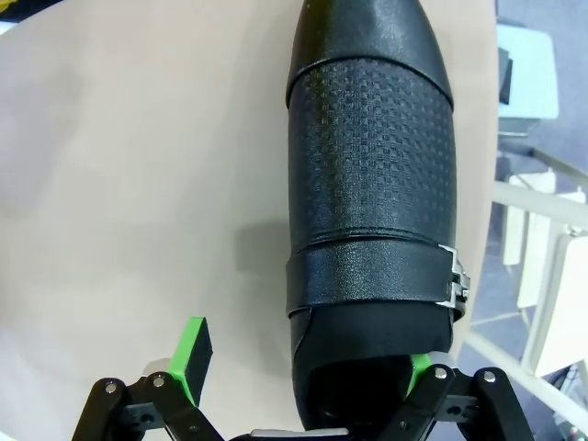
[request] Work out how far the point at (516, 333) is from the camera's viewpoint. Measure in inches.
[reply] Approx. 48.2 inches
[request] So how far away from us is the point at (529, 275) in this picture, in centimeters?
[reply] Approx. 71.1 centimeters
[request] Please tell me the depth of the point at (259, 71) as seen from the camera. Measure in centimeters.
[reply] Approx. 16.6 centimeters
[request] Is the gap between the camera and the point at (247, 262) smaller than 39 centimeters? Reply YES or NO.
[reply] YES
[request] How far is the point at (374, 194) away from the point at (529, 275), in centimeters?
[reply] Approx. 85.0 centimeters
